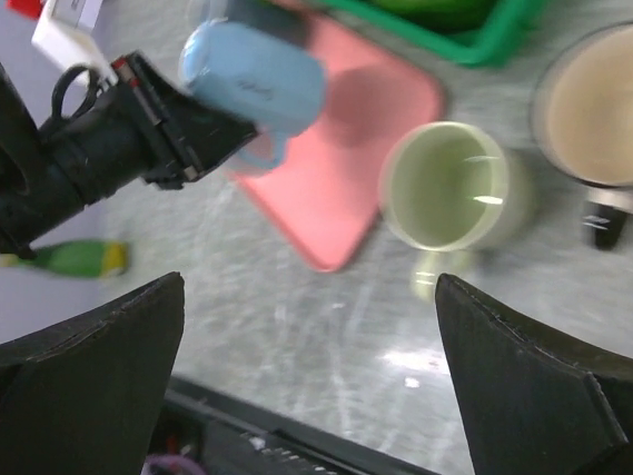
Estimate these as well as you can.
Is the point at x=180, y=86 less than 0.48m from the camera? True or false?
false
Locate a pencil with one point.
not found
